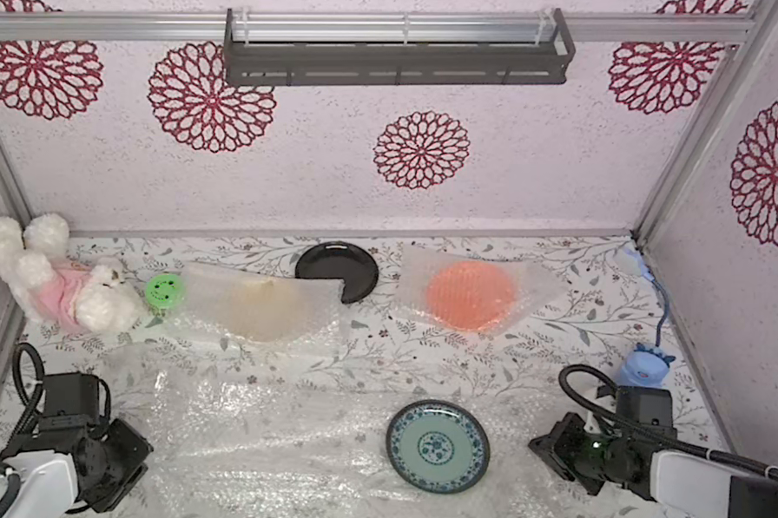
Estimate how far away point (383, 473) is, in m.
0.931
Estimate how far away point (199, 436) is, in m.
0.919
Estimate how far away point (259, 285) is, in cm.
113.5
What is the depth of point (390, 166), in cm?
117.3
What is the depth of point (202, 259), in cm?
120.1
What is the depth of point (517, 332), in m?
1.096
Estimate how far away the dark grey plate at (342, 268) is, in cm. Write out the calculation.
Edge pixels: (307, 251), (377, 286)
Real size ~ 14.1 cm
Size in pixels = sqrt((377 - 307)**2 + (286 - 251)**2) = 78 px
Focal length ~ 650 px
Distance = focal length * real size / size in pixels = 650 * 14.1 / 78 = 117.5 cm
